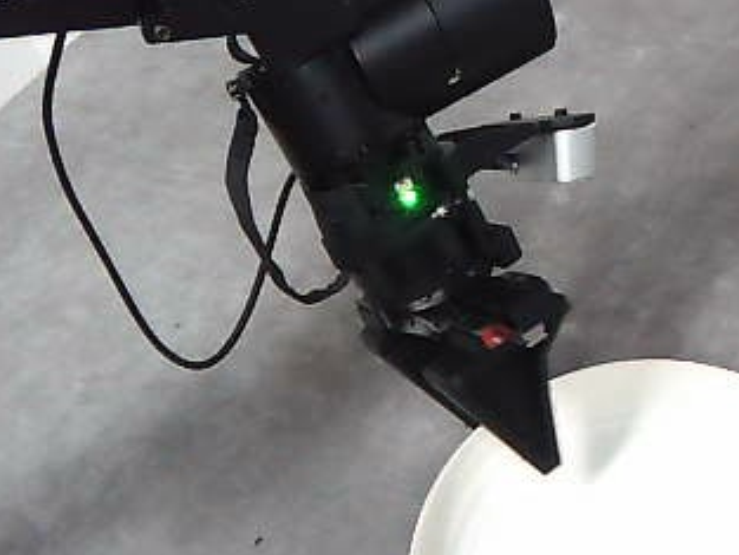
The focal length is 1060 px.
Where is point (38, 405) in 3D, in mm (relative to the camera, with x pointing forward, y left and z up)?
(665, 198, -78)

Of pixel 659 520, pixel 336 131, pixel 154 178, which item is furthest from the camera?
pixel 154 178

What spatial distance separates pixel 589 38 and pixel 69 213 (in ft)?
1.258

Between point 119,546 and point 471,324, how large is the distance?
257 mm

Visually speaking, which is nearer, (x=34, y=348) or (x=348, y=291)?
(x=348, y=291)

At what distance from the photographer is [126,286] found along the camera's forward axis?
71.4 cm

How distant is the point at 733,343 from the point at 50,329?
0.429 meters

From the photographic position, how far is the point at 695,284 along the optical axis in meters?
0.554

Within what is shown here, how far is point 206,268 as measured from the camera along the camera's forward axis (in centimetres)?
69.9

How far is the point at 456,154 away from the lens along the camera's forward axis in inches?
16.17

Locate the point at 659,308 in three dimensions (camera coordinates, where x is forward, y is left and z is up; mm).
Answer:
(551, -153, -16)

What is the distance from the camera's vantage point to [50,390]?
2.195 ft

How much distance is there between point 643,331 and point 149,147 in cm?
42.3

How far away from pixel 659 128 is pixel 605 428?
0.756 feet

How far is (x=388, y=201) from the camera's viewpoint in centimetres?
39.9

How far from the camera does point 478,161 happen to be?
1.385 ft

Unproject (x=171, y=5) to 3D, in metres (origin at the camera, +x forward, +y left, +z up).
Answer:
(0.352, 0.061, 0.084)

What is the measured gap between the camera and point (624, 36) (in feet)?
2.351

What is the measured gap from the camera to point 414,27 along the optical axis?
0.375 metres

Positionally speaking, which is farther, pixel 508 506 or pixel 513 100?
pixel 513 100

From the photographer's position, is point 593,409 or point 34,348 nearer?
point 593,409

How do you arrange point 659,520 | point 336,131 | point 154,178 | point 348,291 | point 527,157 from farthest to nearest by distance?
point 154,178, point 348,291, point 659,520, point 527,157, point 336,131

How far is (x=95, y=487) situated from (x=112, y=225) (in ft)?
0.733
